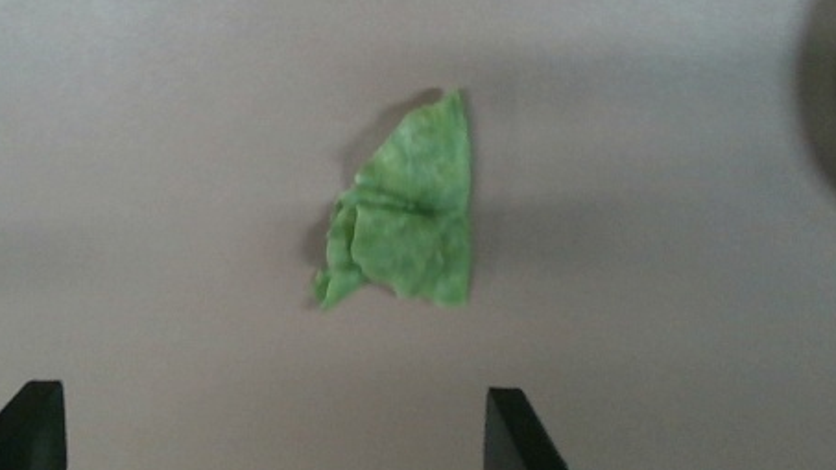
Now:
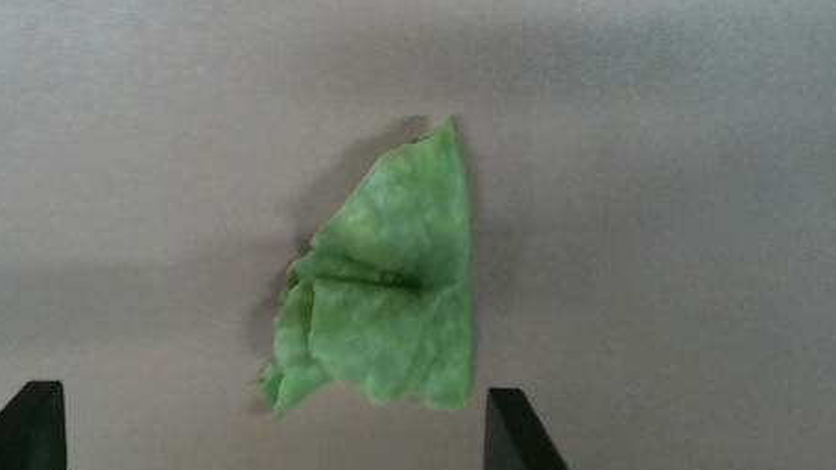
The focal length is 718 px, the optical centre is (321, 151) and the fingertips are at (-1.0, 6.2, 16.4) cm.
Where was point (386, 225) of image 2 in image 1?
[410, 164]
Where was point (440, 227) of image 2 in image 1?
[449, 168]
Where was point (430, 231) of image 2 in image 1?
[442, 170]
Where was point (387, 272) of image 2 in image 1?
[409, 200]
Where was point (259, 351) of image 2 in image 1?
[312, 260]
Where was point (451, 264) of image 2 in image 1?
[456, 195]
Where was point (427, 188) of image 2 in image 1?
[440, 139]
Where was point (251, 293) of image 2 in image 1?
[307, 219]
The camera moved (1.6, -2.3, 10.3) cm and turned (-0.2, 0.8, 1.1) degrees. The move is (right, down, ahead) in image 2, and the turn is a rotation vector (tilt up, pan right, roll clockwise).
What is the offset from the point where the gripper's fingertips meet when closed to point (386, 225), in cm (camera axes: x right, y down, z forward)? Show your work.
In image 1: (410, 164)
Lens distortion: small
With the camera's turn undone = (410, 164) rotated by (0.2, -0.8, -1.1) degrees = (400, 160)
Disparity in y = 160 - 225 = -65 px
Pixels from centre = 160 - 151 = 9 px
Depth = (focal length × move down - pixels from centre × move ahead) / disparity = (718 × (-2.3) - 9 × 10.3) / (-65) = (-1651.4 - 92.7) / (-65) = -1744.1 / (-65) = 26.8 cm
Right of the camera = (x - centre x) × depth / focal length = (386 - 321) × 26.8 / 718 = 2.4 cm
Down from the camera = (y - centre y) × depth / focal length = (225 - 151) × 26.8 / 718 = 2.8 cm
Offset = (right, down, depth) - fingertips = (2.4, 2.8, 26.8) - (-1.0, 6.2, 16.4) = (3.4, -3.4, 10.4) cm
Is that point where the fingertips would close? no
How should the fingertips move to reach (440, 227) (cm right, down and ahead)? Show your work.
In image 1: (449, 168)
Lens distortion: small
With the camera's turn undone = (449, 168) rotated by (0.2, -0.8, -1.1) degrees = (439, 163)
Disparity in y = 163 - 227 = -64 px
Pixels from centre = 163 - 151 = 12 px
Depth = (focal length × move down - pixels from centre × move ahead) / disparity = (718 × (-2.3) - 12 × 10.3) / (-64) = (-1651.4 - 123.6) / (-64) = -1775 / (-64) = 27.7 cm
Right of the camera = (x - centre x) × depth / focal length = (440 - 321) × 27.7 / 718 = 4.6 cm
Down from the camera = (y - centre y) × depth / focal length = (227 - 151) × 27.7 / 718 = 2.9 cm
Offset = (right, down, depth) - fingertips = (4.6, 2.9, 27.7) - (-1.0, 6.2, 16.4) = (5.6, -3.3, 11.3) cm
Is that point where the fingertips would close? no
